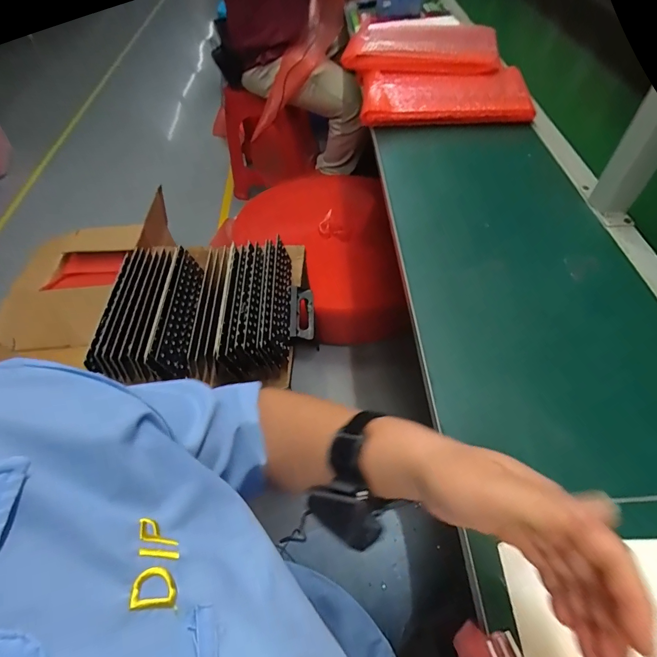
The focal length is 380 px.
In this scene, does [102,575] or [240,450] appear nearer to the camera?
[102,575]

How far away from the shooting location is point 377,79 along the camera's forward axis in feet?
2.667

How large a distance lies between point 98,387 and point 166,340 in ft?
1.661

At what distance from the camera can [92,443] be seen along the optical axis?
0.208 meters

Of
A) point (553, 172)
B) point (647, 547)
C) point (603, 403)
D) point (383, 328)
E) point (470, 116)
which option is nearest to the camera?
point (647, 547)

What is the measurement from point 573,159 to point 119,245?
133.8cm

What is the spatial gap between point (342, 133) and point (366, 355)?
0.926 m

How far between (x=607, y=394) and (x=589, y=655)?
279 mm

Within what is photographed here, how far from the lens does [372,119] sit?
75.5 cm

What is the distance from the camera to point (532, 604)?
0.308 m

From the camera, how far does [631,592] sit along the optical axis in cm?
19.7

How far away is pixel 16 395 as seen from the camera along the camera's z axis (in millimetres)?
211

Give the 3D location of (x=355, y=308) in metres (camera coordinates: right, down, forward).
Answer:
(0.087, -0.065, 1.215)

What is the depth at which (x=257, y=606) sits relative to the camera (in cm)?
21.6

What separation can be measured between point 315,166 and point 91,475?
6.327 feet

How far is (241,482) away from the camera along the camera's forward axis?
1.088 ft

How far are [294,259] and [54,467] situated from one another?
800mm

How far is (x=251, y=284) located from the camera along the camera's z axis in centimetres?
78.8

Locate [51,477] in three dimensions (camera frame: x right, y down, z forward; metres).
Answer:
(-0.138, 0.075, 0.190)

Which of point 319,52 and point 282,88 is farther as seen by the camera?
point 319,52

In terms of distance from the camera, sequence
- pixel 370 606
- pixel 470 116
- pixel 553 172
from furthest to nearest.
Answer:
pixel 470 116 > pixel 553 172 > pixel 370 606

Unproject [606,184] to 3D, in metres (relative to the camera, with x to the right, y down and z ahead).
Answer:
(0.399, -0.206, 0.545)

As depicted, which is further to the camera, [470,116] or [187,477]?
[470,116]
